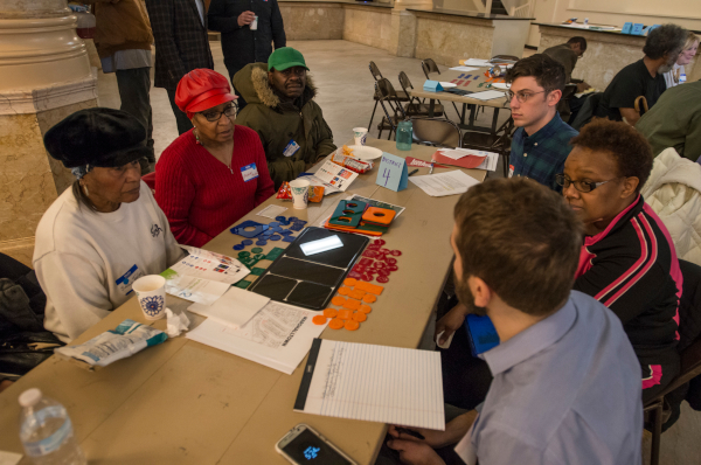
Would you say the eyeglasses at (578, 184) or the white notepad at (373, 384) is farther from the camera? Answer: The eyeglasses is more distant.
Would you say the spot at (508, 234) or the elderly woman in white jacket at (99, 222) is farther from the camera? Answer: The elderly woman in white jacket at (99, 222) is more distant.
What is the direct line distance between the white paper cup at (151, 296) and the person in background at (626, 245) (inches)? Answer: It's about 44.4 in.
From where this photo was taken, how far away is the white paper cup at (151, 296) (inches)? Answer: Approximately 44.9 in.
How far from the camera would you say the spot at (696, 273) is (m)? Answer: The spot at (696, 273) sits about 1.271 m away.
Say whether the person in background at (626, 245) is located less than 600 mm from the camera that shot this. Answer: Nope.
